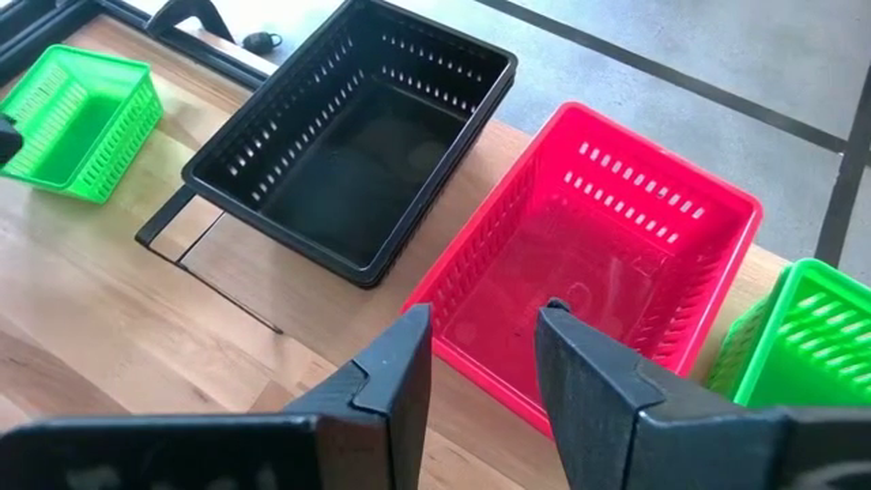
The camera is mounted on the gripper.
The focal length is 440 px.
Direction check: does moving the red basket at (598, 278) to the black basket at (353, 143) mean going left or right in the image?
left

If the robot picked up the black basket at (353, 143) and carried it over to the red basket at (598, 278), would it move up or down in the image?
down

